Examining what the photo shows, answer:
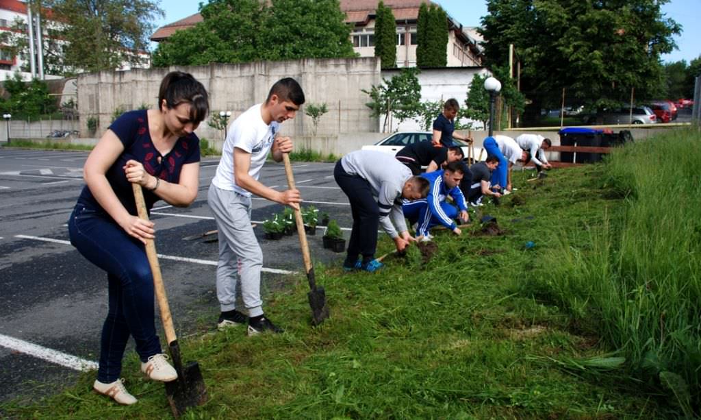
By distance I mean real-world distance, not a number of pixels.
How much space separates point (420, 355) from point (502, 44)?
38.8 metres

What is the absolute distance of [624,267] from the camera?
3.83m

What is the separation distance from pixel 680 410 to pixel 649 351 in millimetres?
358

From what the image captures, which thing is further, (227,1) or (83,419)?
(227,1)

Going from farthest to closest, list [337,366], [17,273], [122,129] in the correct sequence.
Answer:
1. [17,273]
2. [337,366]
3. [122,129]

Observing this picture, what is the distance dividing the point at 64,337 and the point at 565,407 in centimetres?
337

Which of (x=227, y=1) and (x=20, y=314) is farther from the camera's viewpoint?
(x=227, y=1)

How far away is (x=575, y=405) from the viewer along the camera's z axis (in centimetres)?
270

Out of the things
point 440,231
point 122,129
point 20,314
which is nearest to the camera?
point 122,129

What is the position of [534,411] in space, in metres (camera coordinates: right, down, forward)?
(0.89, 0.97, 2.66)

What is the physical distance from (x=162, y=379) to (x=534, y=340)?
2.18m

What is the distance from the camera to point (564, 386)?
2865mm

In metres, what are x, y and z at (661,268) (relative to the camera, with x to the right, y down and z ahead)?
(2.01, 0.38, 3.57)

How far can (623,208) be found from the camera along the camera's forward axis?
6238 mm

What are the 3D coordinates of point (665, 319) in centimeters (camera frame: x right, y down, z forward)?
(179, 62, 315)

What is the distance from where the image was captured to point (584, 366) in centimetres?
301

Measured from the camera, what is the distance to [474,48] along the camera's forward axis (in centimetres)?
5769

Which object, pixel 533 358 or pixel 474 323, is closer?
pixel 533 358

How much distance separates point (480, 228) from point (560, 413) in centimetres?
421

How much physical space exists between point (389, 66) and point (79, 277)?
127 feet

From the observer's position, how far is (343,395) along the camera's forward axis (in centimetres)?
283

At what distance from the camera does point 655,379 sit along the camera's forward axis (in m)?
2.75

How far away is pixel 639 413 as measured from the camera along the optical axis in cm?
264
